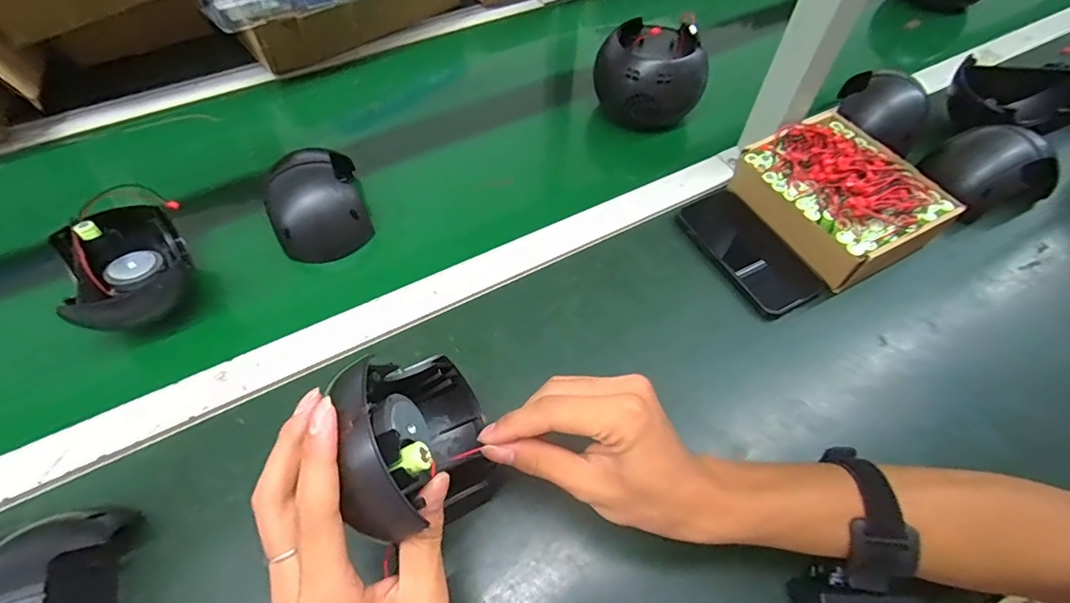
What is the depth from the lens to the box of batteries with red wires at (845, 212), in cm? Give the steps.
Edges: (779, 130), (905, 257)
Real span parallel to the image plane ≈ 18.1 cm
Span in pixels = √((905 - 779)² + (257 - 130)²) = 179 px
Focal length ≈ 490 px
Depth = focal length × real span / span in pixels = 490 × 18.1 / 179 = 49.5 cm
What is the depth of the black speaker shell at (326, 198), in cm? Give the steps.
Edges: (297, 149), (333, 261)
Real span parallel to the image plane ≈ 11.9 cm
Span in pixels = √((333 - 297)² + (261 - 149)²) = 118 px
Depth = focal length × real span / span in pixels = 490 × 11.9 / 118 = 49.4 cm
